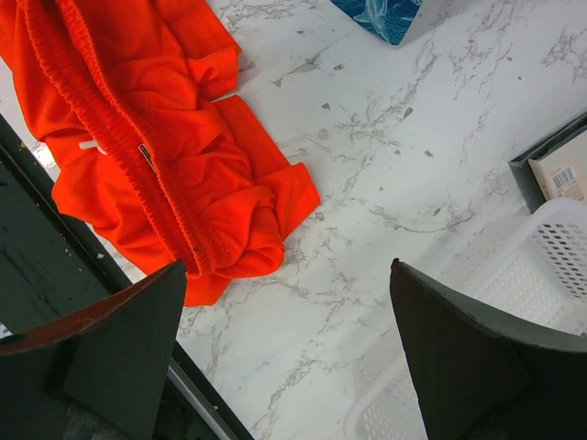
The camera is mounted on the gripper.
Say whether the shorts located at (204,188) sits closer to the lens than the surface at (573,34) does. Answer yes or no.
Yes.
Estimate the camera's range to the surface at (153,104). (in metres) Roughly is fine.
0.35
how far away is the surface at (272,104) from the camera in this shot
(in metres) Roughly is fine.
0.40
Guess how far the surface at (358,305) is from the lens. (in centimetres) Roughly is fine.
46
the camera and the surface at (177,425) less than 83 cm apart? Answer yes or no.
Yes.
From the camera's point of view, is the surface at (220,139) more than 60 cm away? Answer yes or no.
No.
